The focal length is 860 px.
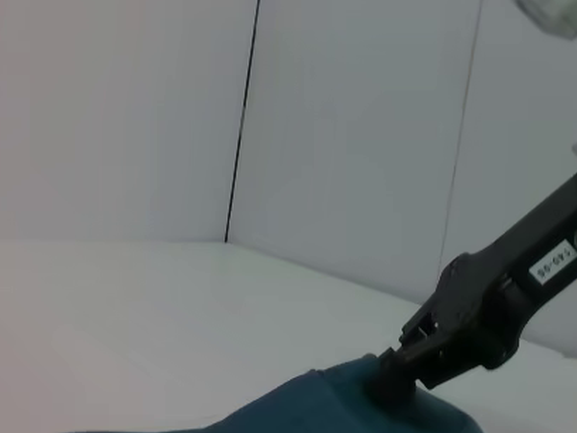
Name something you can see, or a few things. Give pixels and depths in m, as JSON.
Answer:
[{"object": "pale wall", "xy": [177, 47], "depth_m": 1.206}]

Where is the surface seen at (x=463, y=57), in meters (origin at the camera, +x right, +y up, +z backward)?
(0.209, 0.191, -1.019)

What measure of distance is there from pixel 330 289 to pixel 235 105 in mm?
365

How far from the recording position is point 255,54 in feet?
4.23

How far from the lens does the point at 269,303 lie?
93.5 cm

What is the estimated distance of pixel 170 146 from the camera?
122.7 centimetres

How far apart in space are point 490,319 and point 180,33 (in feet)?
2.70

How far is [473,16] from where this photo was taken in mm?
1011

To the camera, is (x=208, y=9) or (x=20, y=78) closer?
(x=20, y=78)

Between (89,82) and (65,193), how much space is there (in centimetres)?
14.6

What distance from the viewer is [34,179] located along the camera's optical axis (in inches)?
43.34

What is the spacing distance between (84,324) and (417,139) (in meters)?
0.49

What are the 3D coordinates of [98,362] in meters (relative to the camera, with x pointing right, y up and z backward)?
(-0.139, -0.108, -0.649)

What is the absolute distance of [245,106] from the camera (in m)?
1.30

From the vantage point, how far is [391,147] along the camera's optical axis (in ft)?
3.60

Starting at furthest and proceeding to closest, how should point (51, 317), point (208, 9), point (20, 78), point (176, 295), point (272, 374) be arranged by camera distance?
point (208, 9), point (20, 78), point (176, 295), point (51, 317), point (272, 374)

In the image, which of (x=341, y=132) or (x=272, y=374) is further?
(x=341, y=132)

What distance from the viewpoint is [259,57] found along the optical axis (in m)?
1.28
